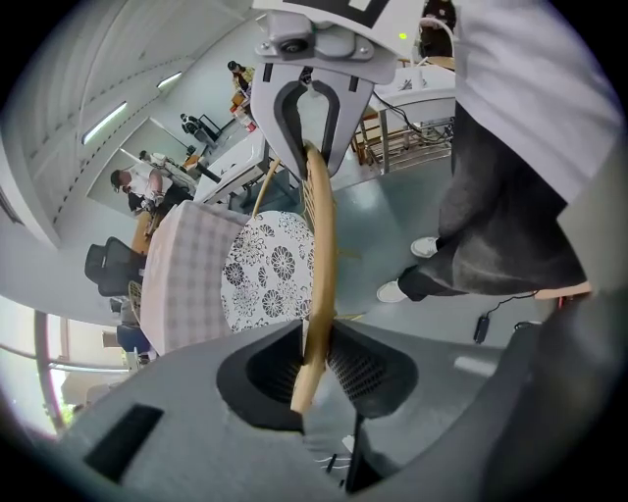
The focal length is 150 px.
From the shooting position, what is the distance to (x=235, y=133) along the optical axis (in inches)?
137.70

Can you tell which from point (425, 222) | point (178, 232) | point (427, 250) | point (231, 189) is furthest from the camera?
point (231, 189)

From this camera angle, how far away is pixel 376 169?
1249 mm

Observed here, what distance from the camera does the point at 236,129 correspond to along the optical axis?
355.7 centimetres

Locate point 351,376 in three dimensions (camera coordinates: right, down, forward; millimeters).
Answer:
(22, 78, 72)

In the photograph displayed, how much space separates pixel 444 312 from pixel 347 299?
0.496 meters

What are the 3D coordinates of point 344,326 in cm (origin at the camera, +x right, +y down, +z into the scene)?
(1.9, 4.9, 8.5)

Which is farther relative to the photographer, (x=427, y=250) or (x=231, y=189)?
(x=231, y=189)

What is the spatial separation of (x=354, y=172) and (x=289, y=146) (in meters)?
1.447

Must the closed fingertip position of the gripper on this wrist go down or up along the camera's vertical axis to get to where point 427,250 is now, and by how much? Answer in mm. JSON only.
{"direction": "up", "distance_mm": 42}

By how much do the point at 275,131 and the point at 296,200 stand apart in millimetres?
1019

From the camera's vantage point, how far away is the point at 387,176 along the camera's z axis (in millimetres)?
885

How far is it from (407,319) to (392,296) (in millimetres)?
141

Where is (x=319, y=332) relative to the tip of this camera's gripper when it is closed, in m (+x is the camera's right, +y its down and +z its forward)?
(-0.005, 0.004, -0.019)

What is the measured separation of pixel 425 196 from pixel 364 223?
414mm

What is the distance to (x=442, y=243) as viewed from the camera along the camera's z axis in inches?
21.91

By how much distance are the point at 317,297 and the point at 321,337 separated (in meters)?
0.028

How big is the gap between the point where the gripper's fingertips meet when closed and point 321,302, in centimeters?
2.4

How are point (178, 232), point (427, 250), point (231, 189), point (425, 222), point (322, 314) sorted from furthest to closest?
1. point (231, 189)
2. point (425, 222)
3. point (427, 250)
4. point (178, 232)
5. point (322, 314)

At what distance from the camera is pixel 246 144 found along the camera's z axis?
0.865m

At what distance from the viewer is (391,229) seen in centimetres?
77.9

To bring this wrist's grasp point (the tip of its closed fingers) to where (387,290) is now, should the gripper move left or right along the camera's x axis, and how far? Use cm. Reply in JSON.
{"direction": "right", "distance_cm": 34.0}

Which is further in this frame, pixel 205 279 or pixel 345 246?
pixel 345 246

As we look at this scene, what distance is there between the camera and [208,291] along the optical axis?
20.15 inches

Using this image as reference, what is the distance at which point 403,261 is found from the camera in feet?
2.304

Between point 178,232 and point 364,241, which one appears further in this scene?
point 364,241

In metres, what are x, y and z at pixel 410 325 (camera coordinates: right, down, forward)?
(0.458, 0.370, 0.593)
